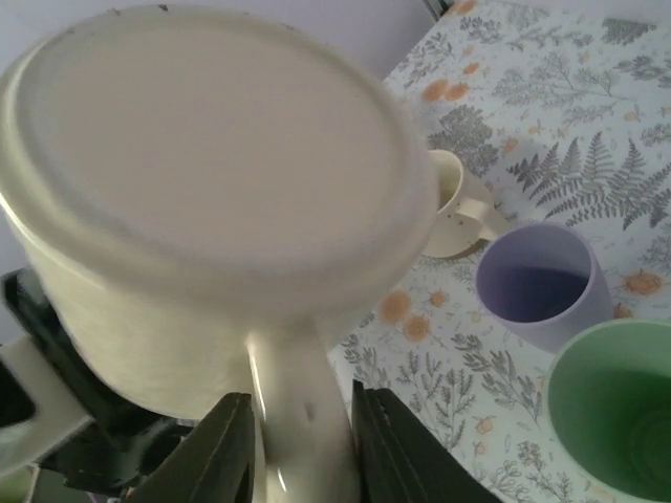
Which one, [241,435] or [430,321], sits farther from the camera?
[430,321]

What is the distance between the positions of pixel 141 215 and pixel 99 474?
0.22m

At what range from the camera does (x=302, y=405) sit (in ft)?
0.25

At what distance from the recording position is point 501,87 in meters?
0.57

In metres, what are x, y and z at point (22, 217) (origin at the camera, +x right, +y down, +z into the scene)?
(-0.056, -0.006, 0.077)

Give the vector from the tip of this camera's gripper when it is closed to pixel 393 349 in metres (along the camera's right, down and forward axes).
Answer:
(0.066, 0.069, 0.386)

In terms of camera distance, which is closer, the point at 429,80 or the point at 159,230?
the point at 159,230

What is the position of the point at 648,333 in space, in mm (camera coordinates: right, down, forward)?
(161, 43, 242)

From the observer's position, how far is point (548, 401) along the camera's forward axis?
0.809 ft

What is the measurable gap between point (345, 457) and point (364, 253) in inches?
1.60

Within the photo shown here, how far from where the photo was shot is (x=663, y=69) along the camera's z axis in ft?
1.45

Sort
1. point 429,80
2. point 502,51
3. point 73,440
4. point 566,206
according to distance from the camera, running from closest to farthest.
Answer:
point 73,440
point 566,206
point 502,51
point 429,80

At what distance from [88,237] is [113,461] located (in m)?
0.20

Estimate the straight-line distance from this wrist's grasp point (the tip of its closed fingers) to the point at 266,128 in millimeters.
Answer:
67

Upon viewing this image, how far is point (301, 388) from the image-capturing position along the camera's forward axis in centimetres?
7.8

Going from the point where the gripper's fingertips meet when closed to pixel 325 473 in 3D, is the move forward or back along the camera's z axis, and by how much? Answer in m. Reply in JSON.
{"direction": "back", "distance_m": 0.021}

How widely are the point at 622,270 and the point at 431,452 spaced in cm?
38.2

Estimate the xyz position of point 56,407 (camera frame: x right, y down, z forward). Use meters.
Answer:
(-0.108, 0.060, 0.166)

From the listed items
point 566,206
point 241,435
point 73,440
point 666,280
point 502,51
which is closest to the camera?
point 241,435

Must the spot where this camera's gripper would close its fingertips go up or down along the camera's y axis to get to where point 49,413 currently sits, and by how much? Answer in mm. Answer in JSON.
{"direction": "down", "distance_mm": 27}

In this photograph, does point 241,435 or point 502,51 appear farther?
point 502,51

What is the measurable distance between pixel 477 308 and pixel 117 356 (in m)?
0.39

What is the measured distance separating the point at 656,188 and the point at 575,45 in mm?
219

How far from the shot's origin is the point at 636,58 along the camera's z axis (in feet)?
1.53

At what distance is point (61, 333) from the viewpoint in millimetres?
169

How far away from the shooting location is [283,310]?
8.6cm

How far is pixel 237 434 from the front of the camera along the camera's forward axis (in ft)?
0.23
